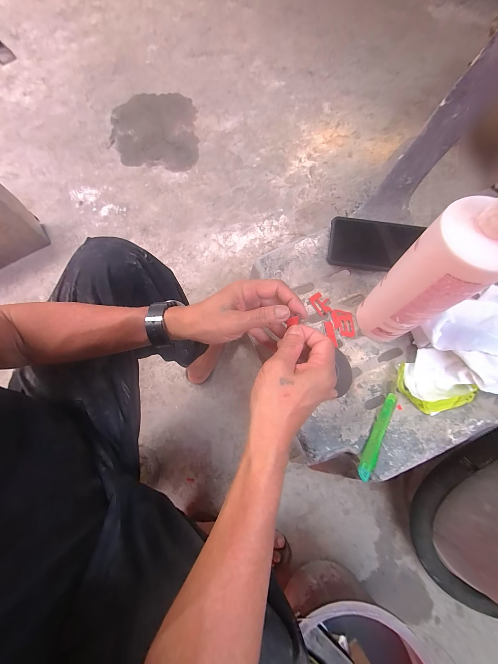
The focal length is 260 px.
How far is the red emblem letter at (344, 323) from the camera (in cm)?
42.2
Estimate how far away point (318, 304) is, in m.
0.424
